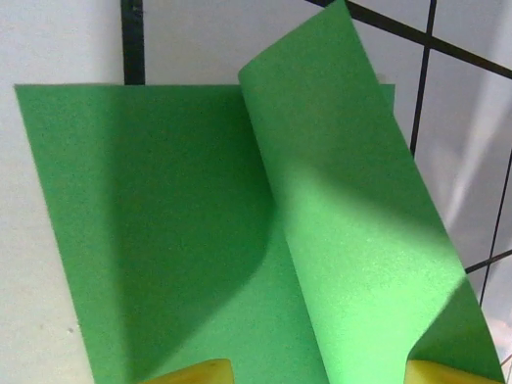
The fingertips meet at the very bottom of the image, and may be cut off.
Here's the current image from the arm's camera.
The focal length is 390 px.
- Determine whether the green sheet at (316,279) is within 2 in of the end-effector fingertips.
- Yes
